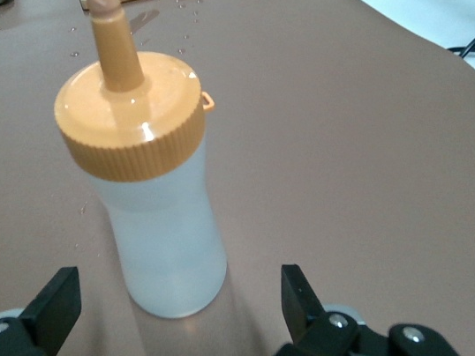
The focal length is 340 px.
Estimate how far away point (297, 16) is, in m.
0.46
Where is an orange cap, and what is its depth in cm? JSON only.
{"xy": [130, 111], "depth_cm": 11.0}
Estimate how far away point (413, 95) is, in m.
0.34
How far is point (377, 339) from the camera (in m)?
0.10
